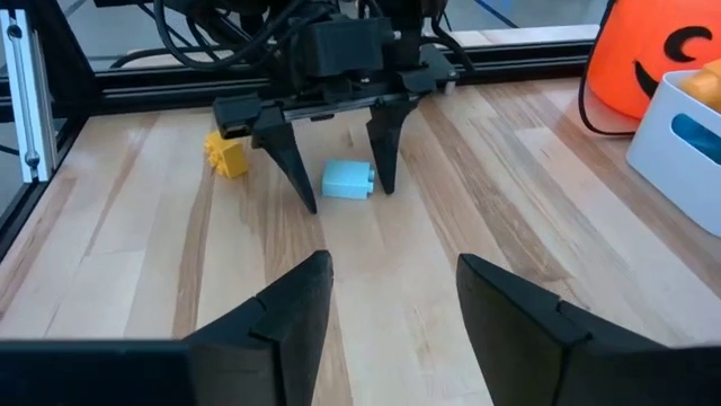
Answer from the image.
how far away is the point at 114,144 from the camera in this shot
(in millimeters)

approximately 363 millimeters

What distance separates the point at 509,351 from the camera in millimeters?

approximately 76 millimeters

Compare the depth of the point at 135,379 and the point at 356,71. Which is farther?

the point at 356,71

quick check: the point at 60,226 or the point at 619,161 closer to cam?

the point at 60,226

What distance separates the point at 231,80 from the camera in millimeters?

approximately 429 millimeters

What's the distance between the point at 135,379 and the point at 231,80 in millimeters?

approximately 444 millimeters

